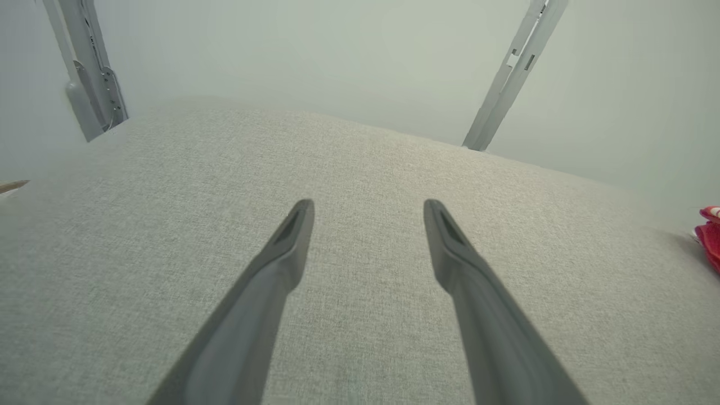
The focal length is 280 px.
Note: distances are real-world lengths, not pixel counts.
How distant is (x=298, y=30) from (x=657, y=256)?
0.74 metres

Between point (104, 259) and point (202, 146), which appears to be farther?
point (202, 146)

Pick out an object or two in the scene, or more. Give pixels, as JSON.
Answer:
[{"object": "garment", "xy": [710, 234]}]

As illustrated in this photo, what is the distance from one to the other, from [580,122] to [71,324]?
96.7cm

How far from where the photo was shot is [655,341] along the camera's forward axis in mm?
223

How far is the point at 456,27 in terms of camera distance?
0.60 m

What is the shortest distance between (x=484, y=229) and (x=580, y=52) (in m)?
0.61

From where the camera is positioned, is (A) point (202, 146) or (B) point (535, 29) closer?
(A) point (202, 146)

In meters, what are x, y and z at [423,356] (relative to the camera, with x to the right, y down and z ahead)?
(0.043, 0.110, 0.183)

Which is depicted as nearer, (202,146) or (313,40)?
(202,146)

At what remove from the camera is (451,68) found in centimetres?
65.2

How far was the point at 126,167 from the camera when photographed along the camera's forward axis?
26.2cm

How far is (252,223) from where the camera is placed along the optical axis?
0.23 metres

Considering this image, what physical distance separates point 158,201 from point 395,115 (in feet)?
1.98

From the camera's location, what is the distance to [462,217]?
0.959 ft

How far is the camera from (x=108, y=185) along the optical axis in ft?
0.79

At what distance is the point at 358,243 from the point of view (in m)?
0.24

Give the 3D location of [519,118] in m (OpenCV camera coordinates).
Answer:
(0.419, -0.196, 0.717)
